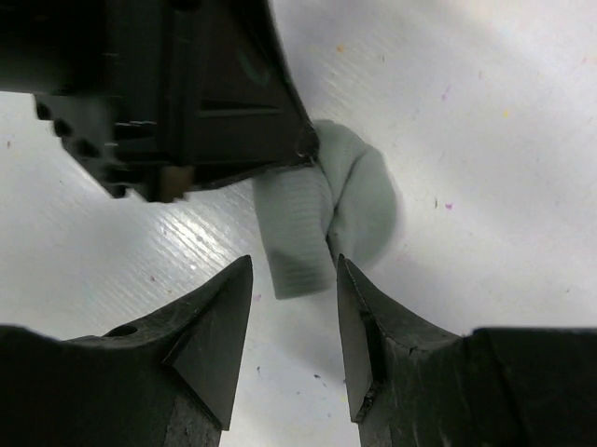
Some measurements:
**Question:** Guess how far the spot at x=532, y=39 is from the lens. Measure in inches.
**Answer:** That's 7.1 in.

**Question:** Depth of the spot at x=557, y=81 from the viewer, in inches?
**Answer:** I'd say 7.1 in.

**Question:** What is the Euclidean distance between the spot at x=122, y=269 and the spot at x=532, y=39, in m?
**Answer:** Around 0.242 m.

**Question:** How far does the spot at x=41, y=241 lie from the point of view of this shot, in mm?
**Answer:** Close to 199 mm.

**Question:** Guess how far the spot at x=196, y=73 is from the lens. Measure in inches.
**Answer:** That's 3.5 in.

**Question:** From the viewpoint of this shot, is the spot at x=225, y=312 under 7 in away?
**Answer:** Yes

